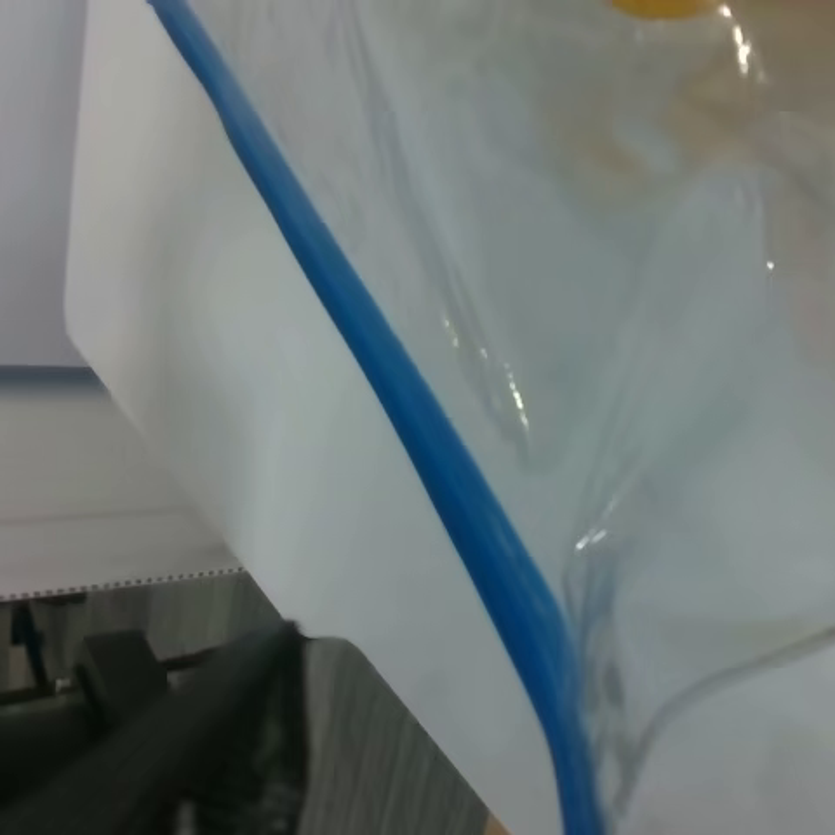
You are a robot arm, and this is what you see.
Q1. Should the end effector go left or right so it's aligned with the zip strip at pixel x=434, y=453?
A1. left

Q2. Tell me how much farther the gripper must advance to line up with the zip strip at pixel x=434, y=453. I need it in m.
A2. 0.220 m

